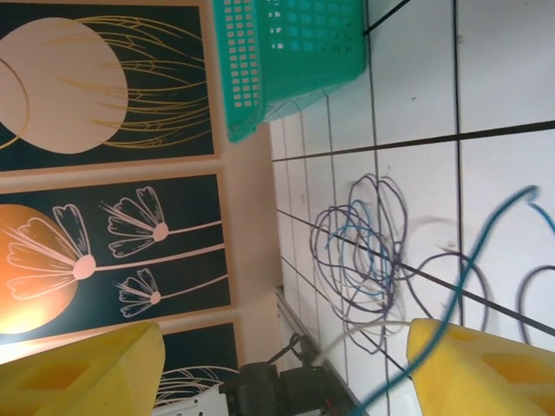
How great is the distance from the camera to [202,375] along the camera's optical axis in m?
0.804

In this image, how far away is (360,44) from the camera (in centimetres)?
29.3

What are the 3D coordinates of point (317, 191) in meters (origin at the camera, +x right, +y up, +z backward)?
(0.055, 0.028, -0.463)

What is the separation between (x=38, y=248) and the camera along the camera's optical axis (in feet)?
2.273

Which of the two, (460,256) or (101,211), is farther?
(101,211)

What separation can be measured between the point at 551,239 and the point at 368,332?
23.6 cm

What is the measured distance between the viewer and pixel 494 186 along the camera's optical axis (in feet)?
0.619

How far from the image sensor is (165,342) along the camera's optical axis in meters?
0.774

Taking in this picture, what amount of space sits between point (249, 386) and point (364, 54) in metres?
0.433

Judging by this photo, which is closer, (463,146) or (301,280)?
(463,146)

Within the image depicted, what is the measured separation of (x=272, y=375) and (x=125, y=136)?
1.784 feet

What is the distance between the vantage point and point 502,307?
19.3cm

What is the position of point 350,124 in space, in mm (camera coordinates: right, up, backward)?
(74, 88, -346)

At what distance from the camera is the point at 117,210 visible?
0.720 metres

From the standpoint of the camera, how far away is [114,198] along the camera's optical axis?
2.349 feet

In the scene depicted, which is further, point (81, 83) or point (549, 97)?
point (81, 83)

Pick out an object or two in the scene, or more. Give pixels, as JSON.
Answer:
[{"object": "pale strand", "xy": [373, 323]}, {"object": "cables", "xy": [360, 251]}, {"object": "blue cable", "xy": [479, 247]}]

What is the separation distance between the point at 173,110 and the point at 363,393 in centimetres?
62.5
